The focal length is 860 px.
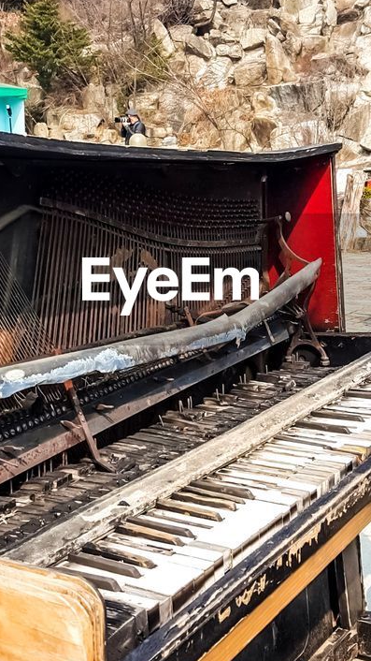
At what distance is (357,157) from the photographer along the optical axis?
2702cm

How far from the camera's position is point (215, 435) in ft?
8.20

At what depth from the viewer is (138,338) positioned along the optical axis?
2.25 metres

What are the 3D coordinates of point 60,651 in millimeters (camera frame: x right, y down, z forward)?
(-173, 439, 1210)

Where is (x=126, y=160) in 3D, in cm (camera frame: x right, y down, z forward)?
(-15, -44, 222)

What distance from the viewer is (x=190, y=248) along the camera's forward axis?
9.97 ft

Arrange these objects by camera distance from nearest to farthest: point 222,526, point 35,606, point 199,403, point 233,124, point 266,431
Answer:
1. point 35,606
2. point 222,526
3. point 266,431
4. point 199,403
5. point 233,124

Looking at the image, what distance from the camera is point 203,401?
9.65 ft

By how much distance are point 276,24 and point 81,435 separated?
31.7 meters

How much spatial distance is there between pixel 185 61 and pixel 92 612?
3026 cm

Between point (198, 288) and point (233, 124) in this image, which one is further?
point (233, 124)

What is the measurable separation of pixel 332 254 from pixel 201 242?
0.58 meters

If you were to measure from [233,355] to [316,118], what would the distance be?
2414cm

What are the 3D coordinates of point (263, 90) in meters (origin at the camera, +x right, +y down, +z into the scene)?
(2.64, -8.15, 29.14)

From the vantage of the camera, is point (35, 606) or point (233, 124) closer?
point (35, 606)

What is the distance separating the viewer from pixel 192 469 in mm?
2109

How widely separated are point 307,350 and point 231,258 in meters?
0.50

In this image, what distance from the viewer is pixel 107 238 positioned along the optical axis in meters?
2.64

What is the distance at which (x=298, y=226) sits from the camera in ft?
11.2

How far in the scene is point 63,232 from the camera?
2457mm

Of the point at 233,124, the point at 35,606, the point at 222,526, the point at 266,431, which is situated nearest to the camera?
the point at 35,606

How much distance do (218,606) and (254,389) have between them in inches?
65.2

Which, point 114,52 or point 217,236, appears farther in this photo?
point 114,52
